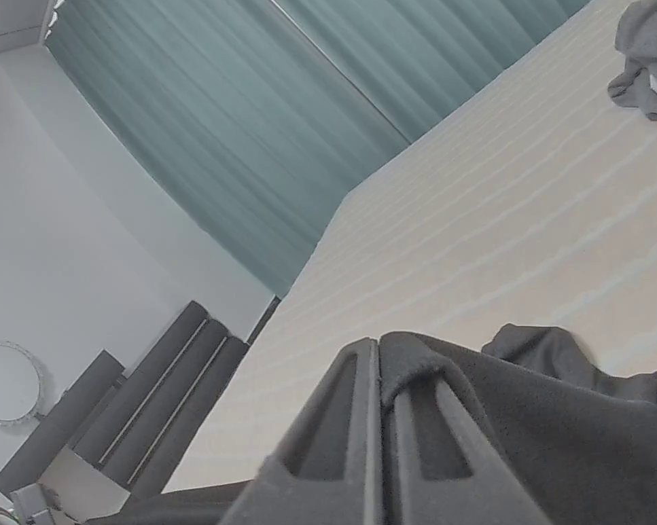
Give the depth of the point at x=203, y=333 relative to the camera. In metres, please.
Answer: 2.44
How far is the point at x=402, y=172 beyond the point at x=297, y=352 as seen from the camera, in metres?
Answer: 0.37
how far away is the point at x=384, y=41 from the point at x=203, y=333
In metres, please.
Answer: 2.14
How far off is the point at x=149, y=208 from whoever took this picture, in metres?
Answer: 2.46
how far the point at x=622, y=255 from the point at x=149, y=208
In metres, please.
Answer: 2.73
